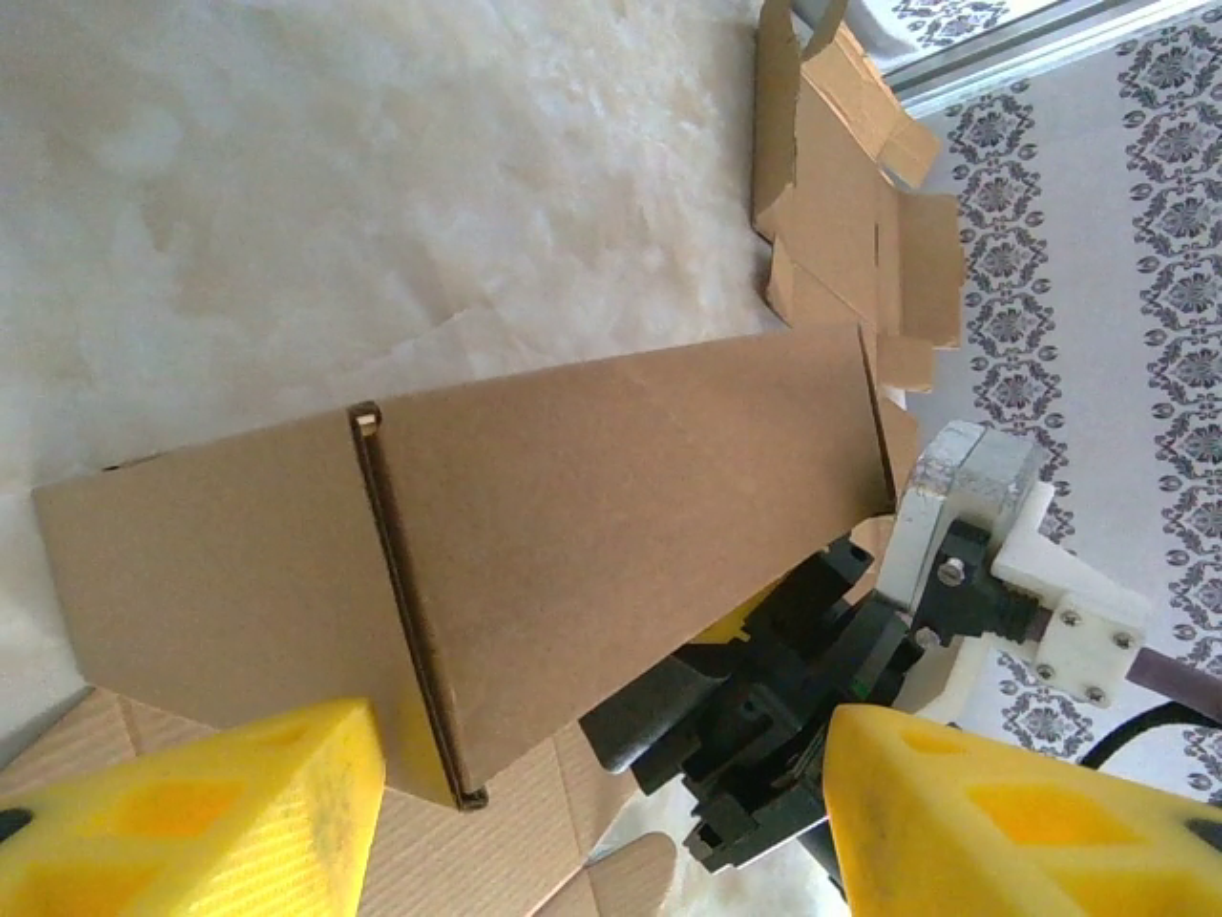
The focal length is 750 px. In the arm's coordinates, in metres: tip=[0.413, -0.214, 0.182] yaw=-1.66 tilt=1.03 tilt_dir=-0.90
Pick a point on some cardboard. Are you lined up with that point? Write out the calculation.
Cardboard: at (472, 558)
Spot straight below the gripper: (548, 730)
Gap right in the image ≈ -0.014 m
Gap up in the image ≈ 0.023 m
Image right, in the arm's axes = (cos(yaw), sin(yaw)) = (cos(-1.66), sin(-1.66)) = (-0.089, -0.996)
Image up, in the arm's axes = (-sin(yaw), cos(yaw)) = (0.996, -0.089)
Move = gap right × image right + gap up × image up = -0.014 × (-0.089, -0.996) + 0.023 × (0.996, -0.089) = (0.024, 0.012) m
Goal = tip + move = (0.413, -0.214) + (0.024, 0.012) = (0.437, -0.202) m
Distance to move = √(0.024² + 0.012²) = 0.027 m
Lined up (within 0.02 m)? 0.027 ≥ 0.02, so no
